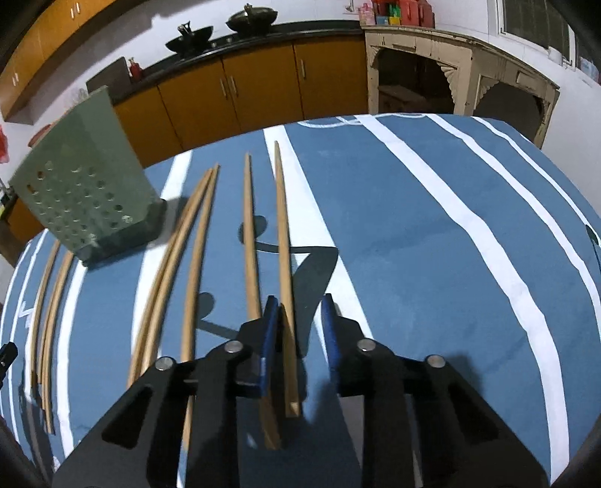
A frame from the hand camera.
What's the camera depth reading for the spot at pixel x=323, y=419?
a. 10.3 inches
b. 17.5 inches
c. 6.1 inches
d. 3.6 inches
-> d.
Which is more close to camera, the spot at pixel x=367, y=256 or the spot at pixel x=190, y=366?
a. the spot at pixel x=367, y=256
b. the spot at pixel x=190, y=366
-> b.
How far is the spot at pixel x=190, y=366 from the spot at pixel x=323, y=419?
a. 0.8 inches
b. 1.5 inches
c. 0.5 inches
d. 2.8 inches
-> d.
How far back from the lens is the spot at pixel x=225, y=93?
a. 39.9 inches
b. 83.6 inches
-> a.
